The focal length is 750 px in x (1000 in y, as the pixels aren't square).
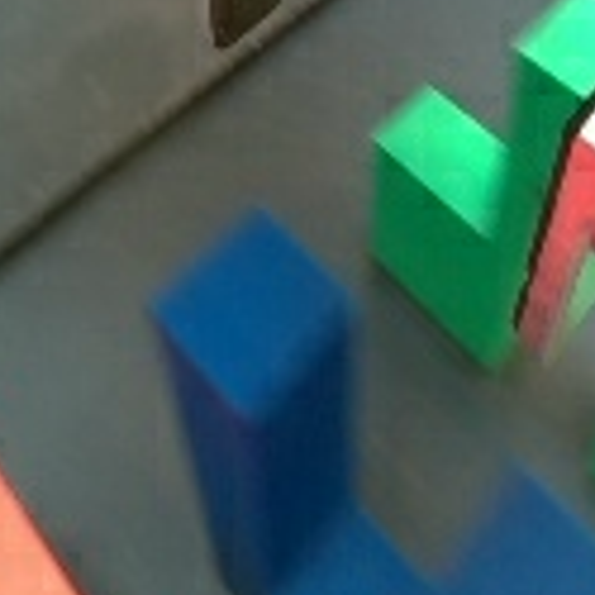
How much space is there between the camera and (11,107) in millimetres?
291

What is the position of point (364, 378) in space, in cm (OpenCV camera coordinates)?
(2.4, 2.1, 26.1)

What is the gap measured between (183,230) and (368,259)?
7.4 centimetres

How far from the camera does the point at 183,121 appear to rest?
33.1cm

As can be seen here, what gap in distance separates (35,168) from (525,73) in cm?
19.3

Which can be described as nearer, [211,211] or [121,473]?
[121,473]

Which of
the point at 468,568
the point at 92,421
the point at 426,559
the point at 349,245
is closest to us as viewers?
the point at 468,568

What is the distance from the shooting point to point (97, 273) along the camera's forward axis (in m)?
0.291

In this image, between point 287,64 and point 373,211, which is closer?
point 373,211

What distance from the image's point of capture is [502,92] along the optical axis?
0.330 m

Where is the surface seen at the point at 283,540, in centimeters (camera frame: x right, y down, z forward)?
(-0.3, 4.3, 17.6)

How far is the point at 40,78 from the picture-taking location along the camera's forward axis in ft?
0.970

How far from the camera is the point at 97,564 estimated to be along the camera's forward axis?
23.4 cm

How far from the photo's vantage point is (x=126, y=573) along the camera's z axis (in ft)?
0.761

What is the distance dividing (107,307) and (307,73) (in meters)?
0.125

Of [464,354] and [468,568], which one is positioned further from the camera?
[464,354]

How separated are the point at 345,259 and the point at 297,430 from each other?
138mm

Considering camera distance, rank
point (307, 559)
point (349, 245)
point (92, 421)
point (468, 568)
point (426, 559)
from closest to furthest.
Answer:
point (468, 568) < point (307, 559) < point (426, 559) < point (92, 421) < point (349, 245)

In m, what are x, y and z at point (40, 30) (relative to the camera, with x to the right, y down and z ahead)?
(-0.100, -0.078, 0.295)

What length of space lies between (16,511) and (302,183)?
0.530 ft

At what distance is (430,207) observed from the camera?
24.5 cm

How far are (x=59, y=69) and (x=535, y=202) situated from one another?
19.2cm

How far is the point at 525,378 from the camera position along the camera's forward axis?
257 mm
